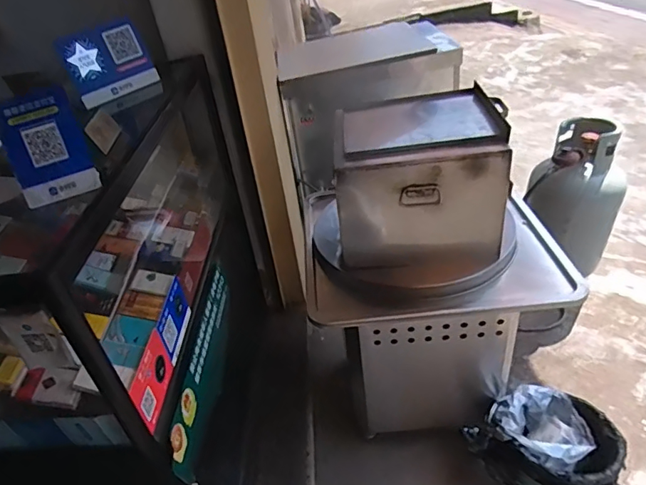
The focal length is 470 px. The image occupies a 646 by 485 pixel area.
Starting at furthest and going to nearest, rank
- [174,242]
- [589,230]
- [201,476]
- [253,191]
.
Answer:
[589,230], [253,191], [201,476], [174,242]

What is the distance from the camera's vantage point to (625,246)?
2.421 m

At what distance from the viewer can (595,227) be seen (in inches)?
78.50

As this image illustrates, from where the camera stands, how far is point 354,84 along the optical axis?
1.936 metres

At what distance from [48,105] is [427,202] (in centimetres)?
78.5

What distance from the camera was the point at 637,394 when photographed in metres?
1.757

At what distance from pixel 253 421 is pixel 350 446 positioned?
34.2cm

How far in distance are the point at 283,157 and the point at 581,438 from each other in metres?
1.413

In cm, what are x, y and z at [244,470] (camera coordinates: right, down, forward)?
(-23.5, 67.7, 137.3)

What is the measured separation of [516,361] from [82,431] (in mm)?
1544

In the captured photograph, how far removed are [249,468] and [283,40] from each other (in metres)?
2.170

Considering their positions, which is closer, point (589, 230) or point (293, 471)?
point (293, 471)

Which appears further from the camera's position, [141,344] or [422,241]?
[422,241]

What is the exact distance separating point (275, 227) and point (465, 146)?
0.913 meters

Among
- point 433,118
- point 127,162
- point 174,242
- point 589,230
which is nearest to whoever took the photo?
point 127,162

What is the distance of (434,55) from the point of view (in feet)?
6.057

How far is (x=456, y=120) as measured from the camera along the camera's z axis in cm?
122.4

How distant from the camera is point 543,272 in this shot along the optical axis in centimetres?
118.5

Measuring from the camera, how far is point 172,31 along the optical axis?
1.334m

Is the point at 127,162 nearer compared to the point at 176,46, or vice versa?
the point at 127,162

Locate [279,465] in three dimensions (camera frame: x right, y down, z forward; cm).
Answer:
(-13.1, 65.6, 137.5)

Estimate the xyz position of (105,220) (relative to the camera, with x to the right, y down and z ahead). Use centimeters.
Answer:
(-33.5, -3.5, 68.3)

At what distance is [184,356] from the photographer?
0.973 metres
